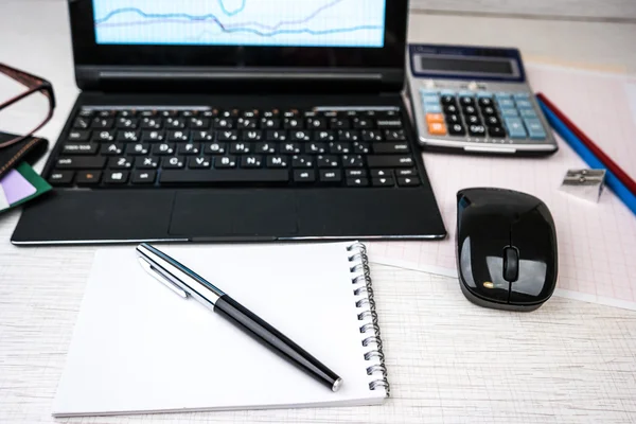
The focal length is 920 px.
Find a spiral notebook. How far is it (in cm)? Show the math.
Pixel: (209, 348)
Endpoints: (69, 351), (374, 316)
Size in pixels = sqrt((374 - 69)^2 + (351 - 316)^2) = 307 px
Physical size ≈ 16.5 cm
Depth = focal length * physical size / size in pixels = 920 * 16.5 / 307 = 49.4 cm
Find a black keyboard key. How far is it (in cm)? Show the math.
Pixel: (224, 176)
Endpoints: (159, 177), (288, 175)
Size in pixels = sqrt((288 - 159)^2 + (177 - 175)^2) = 129 px
Physical size ≈ 8.2 cm
Depth = focal length * physical size / size in pixels = 920 * 8.2 / 129 = 58.5 cm
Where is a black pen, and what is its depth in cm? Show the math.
Pixel: (230, 311)
Endpoints: (137, 247), (340, 385)
Size in pixels = sqrt((340 - 137)^2 + (385 - 247)^2) = 245 px
Physical size ≈ 13.4 cm
Depth = focal length * physical size / size in pixels = 920 * 13.4 / 245 = 50.3 cm
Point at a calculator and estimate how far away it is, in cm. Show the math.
Pixel: (476, 102)
Endpoints: (409, 68), (558, 147)
Size in pixels = sqrt((558 - 409)^2 + (147 - 68)^2) = 169 px
Physical size ≈ 11.8 cm
Depth = focal length * physical size / size in pixels = 920 * 11.8 / 169 = 64.2 cm
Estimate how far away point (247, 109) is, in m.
0.64
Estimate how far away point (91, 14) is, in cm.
62.4
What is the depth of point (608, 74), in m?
0.71
